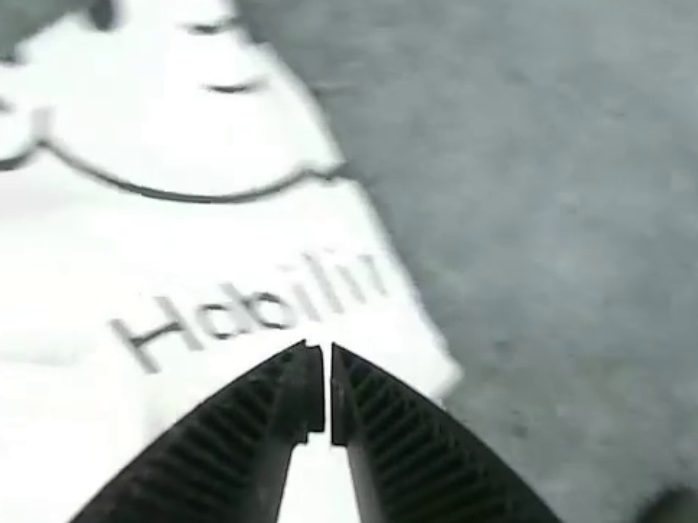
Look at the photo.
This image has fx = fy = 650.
**In this picture, how far from the camera is the white shirt at (x=127, y=213)? Measure in centimeters. Use a full sentence.**
The white shirt at (x=127, y=213) lies at roughly 18.2 centimeters from the camera.

**Which has more distance from the camera: the surface at (x=465, y=97) or the surface at (x=225, y=421)? Use a full sentence.**
Between the surface at (x=225, y=421) and the surface at (x=465, y=97), the greater distance from the camera belongs to the surface at (x=465, y=97).

**How much distance separates the camera from the surface at (x=25, y=438)? Measure in centimeters. Use a full sentence.**
In this image, the depth of the surface at (x=25, y=438) is roughly 19.8 centimeters.

**What's the z-distance of the surface at (x=580, y=453) from the camera? Measure in centimeters. Use a full sentence.**
Along the camera's viewing axis, the surface at (x=580, y=453) is 21.7 centimeters out.

**What's the distance between the surface at (x=25, y=438) and the white shirt at (x=127, y=213)? Measure in centimeters. Use a full sentence.**
The distance of the surface at (x=25, y=438) from the white shirt at (x=127, y=213) is about 7.7 centimeters.

**Any idea how far the surface at (x=465, y=97) is from the surface at (x=313, y=167)? Measure in centimeters. Use a full sentence.**
In the real scene, the surface at (x=465, y=97) and the surface at (x=313, y=167) are separated by 4.6 centimeters, point to point.

